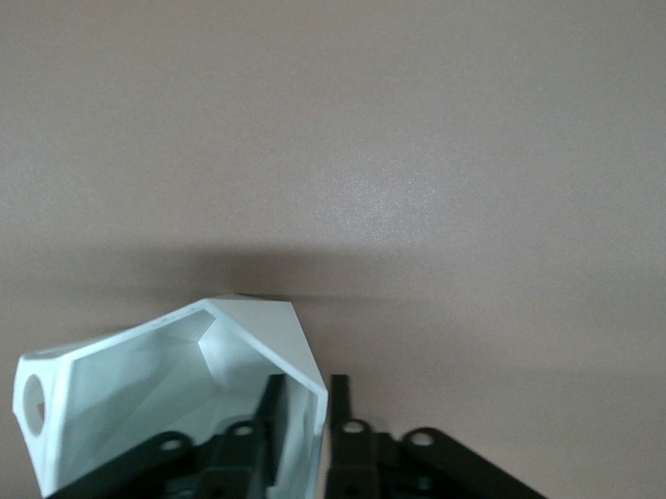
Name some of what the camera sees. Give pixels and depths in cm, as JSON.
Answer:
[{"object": "cup", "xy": [156, 381], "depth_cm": 17.1}]

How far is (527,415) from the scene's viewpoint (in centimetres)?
19.8

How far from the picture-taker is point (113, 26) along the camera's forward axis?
0.189 m

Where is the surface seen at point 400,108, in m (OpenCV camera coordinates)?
(0.031, -0.068, 0.192)

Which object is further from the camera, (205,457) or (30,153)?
(30,153)

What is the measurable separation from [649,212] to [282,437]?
0.198m

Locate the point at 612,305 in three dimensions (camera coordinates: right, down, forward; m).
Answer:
(0.136, 0.027, 0.196)

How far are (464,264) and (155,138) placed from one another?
0.161 meters

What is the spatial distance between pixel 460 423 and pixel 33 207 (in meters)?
0.234

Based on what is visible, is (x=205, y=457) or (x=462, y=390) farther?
(x=462, y=390)

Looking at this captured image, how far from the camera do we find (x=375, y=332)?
0.197 metres

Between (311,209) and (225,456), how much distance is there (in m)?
0.118

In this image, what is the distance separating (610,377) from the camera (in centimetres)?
19.8

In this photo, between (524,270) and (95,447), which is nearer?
(95,447)

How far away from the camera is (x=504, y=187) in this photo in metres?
0.194

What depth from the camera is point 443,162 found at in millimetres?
193

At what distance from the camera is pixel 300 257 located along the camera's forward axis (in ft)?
0.641

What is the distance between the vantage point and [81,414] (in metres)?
0.136
